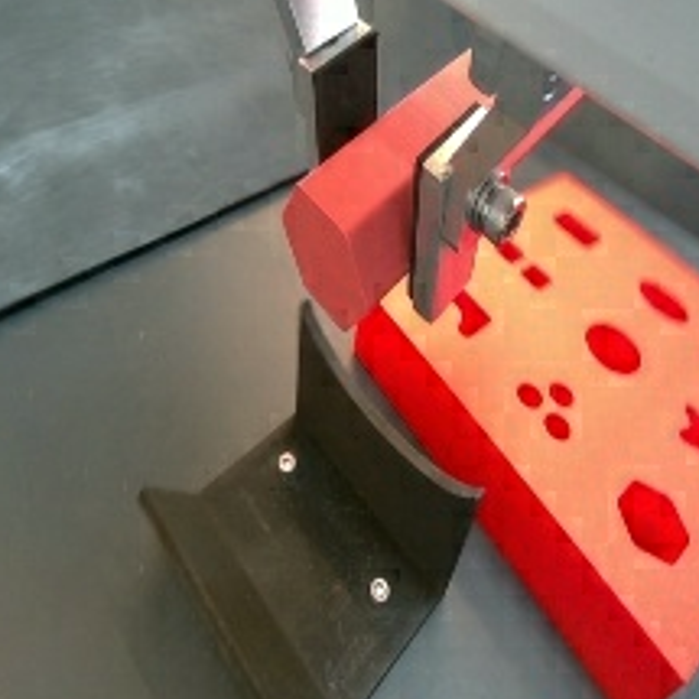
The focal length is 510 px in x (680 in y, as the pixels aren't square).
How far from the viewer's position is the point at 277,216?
1.445ft

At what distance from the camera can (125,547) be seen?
268mm

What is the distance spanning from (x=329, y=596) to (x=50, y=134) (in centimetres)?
30.8

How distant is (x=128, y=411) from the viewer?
31.5 cm

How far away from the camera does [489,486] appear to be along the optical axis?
28.1 cm

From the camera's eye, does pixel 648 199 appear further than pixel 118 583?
Yes

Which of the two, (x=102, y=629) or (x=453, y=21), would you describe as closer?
(x=102, y=629)

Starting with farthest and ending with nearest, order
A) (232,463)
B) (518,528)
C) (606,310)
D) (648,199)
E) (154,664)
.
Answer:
(648,199) → (606,310) → (232,463) → (518,528) → (154,664)

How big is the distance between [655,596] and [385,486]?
13.2 cm

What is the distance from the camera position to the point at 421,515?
0.252 m

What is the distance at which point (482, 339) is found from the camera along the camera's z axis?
310mm

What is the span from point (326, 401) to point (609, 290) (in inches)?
8.42

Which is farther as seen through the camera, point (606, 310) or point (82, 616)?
point (606, 310)

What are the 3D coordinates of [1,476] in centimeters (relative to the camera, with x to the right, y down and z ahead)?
(-19.1, 5.2, 28.3)

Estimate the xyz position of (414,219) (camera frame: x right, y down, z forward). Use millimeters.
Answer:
(17, -26, 132)

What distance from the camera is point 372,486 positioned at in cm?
27.8

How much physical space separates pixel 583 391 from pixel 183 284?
280 mm

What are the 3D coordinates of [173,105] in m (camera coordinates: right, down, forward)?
(-0.142, -0.148, 0.410)

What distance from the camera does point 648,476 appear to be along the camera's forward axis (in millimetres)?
266

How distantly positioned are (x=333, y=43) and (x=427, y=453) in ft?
0.736

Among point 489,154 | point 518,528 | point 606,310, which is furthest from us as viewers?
point 606,310

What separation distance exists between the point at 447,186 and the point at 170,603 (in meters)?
0.216

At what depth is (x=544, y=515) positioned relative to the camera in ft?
0.824
